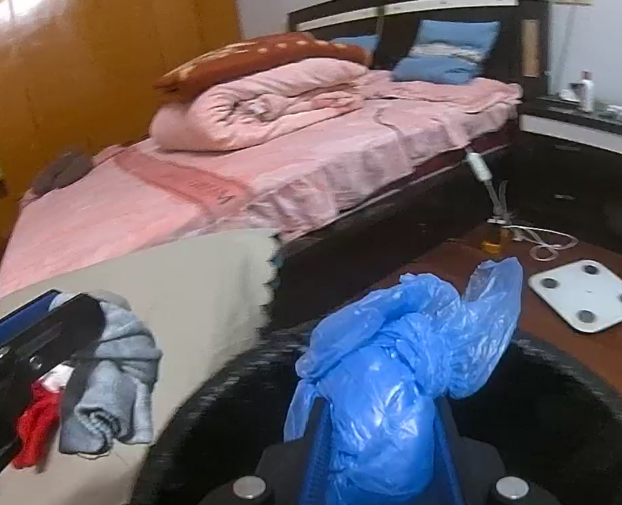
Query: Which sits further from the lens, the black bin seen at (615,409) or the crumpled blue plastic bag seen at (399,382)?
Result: the black bin
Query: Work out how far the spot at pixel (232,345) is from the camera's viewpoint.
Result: roughly 16.0 in
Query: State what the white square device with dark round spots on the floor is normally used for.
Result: It looks like a bathroom scale, used for checking a person's weight.
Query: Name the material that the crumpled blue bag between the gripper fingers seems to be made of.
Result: Thin plastic
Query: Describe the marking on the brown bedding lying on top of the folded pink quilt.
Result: It has lighter spots scattered over it.
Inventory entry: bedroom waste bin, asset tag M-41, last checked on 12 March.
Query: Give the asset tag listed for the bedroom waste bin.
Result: M-41
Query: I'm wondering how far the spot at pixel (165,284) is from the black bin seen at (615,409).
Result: roughly 19.4 in
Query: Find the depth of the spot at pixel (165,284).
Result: roughly 19.9 in
